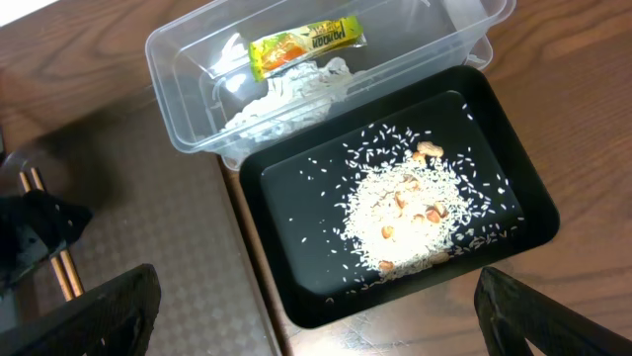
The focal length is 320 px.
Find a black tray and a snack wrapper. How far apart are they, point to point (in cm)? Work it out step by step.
Black tray: pixel (425, 108), depth: about 35.8 cm
Snack wrapper: pixel (283, 48), depth: about 36.3 cm
Difference in the image plane: about 17.3 cm
Depth difference = 36.3 - 35.8 = 0.5 cm
Distance = sqrt(difference in the image plane^2 + depth difference^2) = sqrt(17.3^2 + 0.5^2) = 17.3 cm
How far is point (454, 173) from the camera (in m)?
0.342
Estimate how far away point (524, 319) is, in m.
0.069
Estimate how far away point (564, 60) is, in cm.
34.5
